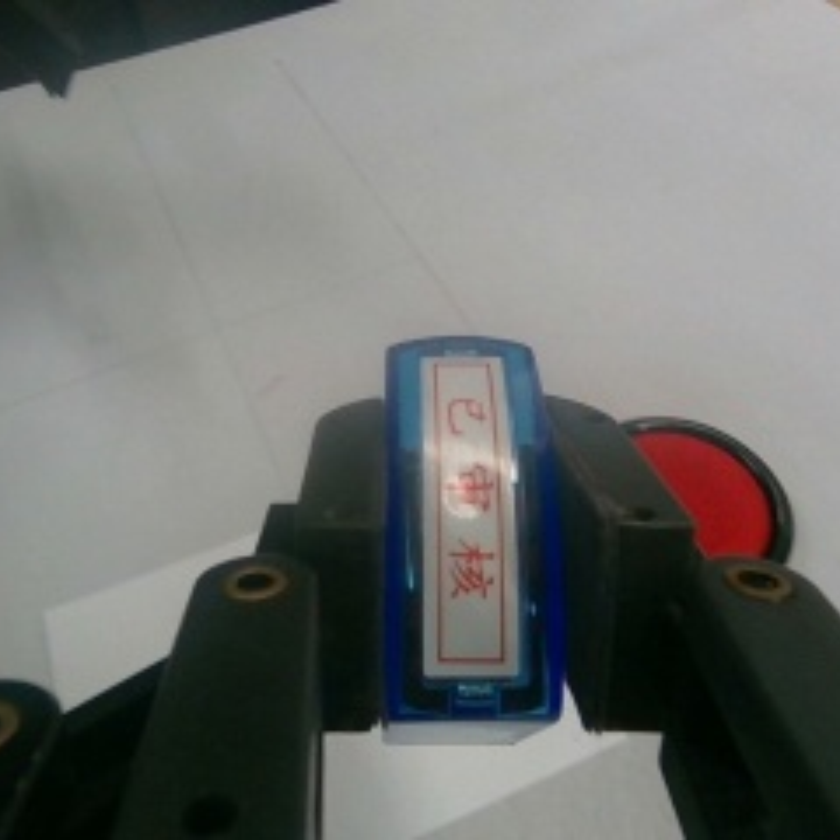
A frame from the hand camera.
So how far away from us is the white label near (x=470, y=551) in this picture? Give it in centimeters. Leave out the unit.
8.6

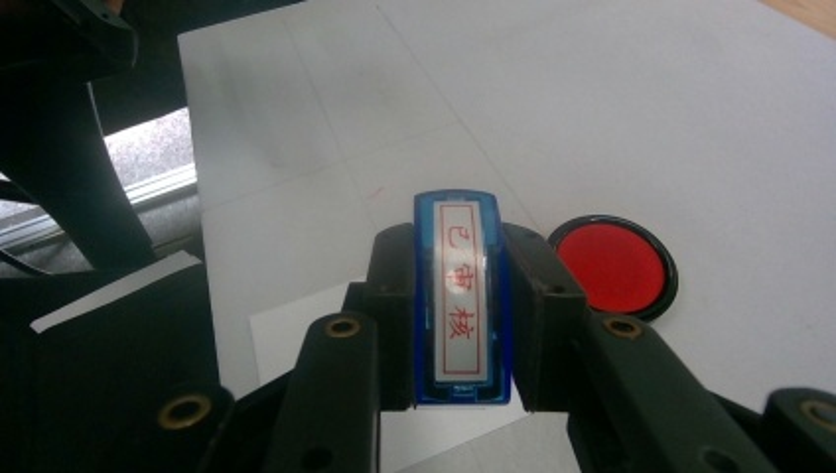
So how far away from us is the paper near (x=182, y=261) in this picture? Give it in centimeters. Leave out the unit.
33.4

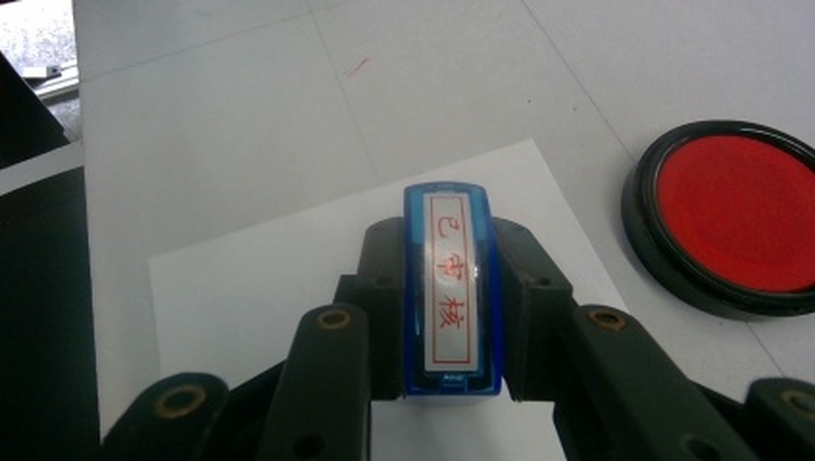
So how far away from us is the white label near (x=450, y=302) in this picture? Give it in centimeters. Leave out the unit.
8.7

